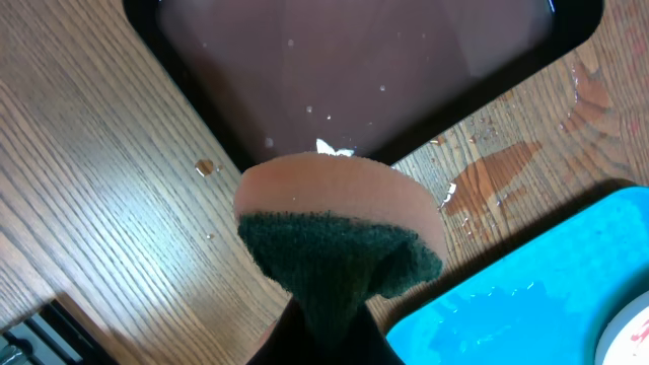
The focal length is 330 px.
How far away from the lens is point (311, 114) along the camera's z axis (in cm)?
25.2

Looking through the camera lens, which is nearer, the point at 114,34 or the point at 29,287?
the point at 114,34

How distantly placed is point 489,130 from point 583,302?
0.209 metres

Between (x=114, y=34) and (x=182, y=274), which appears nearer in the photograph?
(x=114, y=34)

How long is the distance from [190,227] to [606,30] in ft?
1.230

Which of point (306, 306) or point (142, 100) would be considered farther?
point (142, 100)

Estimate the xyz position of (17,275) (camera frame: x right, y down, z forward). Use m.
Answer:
(-0.245, 0.073, 0.259)

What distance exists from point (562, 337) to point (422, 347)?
0.490 ft

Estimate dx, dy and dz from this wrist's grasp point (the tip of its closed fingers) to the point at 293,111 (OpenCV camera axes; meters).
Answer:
(-0.023, -0.089, 0.155)

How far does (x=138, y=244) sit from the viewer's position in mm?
265

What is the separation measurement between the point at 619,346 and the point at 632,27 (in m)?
0.305

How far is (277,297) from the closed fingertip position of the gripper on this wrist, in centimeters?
21.0

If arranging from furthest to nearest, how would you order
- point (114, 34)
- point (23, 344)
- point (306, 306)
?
1. point (23, 344)
2. point (114, 34)
3. point (306, 306)

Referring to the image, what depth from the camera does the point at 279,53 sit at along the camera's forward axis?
0.783ft

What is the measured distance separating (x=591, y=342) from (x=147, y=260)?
0.440 m

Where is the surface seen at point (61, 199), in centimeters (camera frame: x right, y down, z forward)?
(-20.2, 1.2, 25.0)

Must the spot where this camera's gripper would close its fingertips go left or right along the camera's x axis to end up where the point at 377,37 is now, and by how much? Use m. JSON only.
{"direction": "right", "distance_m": 0.039}

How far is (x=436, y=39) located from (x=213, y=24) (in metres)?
0.163

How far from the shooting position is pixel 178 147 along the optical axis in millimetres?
251

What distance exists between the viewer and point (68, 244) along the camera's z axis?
25.8 centimetres

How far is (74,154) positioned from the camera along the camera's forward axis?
24.3cm

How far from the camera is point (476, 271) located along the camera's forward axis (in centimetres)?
30.7

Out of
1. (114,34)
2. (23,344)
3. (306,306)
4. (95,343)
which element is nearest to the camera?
(306,306)

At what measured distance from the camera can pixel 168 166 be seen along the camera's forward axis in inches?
9.97

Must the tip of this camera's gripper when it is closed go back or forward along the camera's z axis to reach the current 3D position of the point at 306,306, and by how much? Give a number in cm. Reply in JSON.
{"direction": "back", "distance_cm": 2.2}

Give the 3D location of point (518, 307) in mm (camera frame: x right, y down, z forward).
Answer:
(188, 121, 318)

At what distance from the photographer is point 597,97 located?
27.9 centimetres
